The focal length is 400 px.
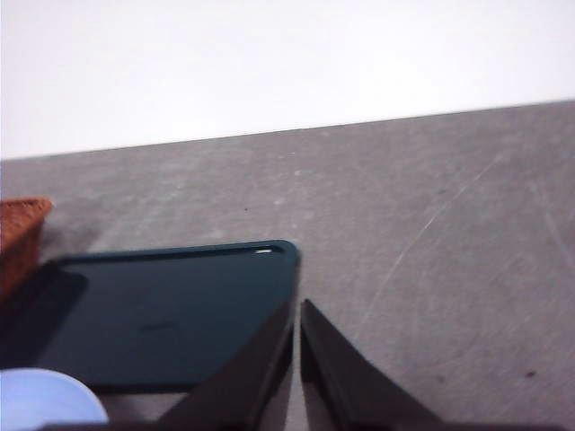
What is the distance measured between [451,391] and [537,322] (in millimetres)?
87

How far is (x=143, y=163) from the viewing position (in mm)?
694

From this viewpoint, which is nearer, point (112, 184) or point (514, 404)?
point (514, 404)

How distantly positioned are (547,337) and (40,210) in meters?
0.457

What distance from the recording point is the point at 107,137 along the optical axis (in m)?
0.784

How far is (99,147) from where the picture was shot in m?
0.794

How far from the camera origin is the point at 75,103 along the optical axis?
2.477 ft

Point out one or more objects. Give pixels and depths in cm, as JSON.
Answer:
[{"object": "plate", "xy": [45, 397], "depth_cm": 26.9}]

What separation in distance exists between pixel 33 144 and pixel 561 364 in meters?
0.908

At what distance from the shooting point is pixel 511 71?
660 mm

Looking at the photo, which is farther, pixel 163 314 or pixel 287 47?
pixel 287 47

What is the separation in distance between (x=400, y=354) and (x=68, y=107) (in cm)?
75.3

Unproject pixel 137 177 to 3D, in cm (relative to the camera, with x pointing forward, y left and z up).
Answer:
(64.0, 24.7, 5.8)

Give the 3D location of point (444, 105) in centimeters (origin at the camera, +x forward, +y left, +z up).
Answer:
(69.6, -25.6, 18.7)

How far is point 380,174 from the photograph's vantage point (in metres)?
0.524

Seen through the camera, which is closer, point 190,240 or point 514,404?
point 514,404

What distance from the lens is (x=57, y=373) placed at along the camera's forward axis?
26.4cm

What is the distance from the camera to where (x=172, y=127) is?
762 millimetres
